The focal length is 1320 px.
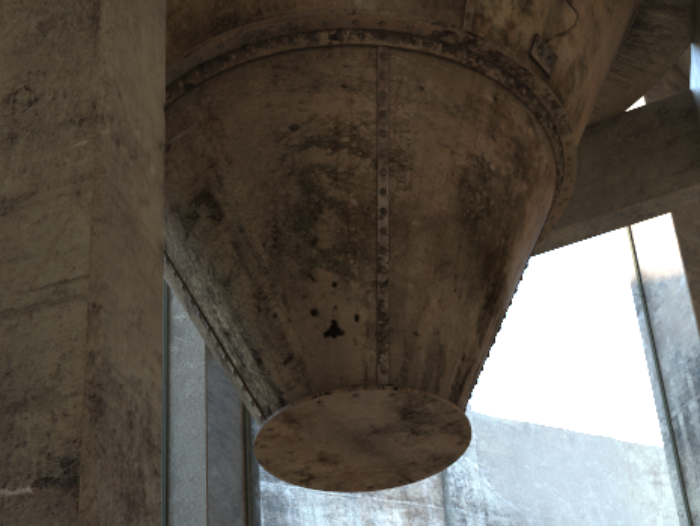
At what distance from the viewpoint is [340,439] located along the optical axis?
4.95m

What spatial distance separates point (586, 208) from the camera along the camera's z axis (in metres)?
7.37

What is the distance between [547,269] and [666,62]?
70.0 feet

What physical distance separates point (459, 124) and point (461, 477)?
4795cm

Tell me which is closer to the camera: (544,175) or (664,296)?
(544,175)

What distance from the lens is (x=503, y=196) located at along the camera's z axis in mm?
5143

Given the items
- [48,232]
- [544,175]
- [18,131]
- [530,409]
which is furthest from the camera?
[530,409]

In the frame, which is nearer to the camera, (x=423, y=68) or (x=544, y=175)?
(x=423, y=68)

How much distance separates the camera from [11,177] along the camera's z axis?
3124mm

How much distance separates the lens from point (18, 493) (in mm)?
2630

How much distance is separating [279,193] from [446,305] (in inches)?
28.9

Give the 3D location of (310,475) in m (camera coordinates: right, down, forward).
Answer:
(-0.15, 0.83, 5.18)

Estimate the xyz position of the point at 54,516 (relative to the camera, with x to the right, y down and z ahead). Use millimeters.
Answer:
(-567, 489, 2571)

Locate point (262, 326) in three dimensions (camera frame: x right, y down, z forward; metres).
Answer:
(-0.32, 0.24, 4.89)

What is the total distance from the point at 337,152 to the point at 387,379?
2.76 ft

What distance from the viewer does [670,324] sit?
10.0m

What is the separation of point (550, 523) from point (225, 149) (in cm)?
4915

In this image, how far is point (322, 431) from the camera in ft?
16.0

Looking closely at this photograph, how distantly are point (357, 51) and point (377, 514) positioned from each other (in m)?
45.8

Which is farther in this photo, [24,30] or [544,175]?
[544,175]

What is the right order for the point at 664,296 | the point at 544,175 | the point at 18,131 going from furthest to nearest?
the point at 664,296 → the point at 544,175 → the point at 18,131

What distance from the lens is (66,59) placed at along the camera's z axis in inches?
129

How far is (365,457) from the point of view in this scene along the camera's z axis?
16.7 feet
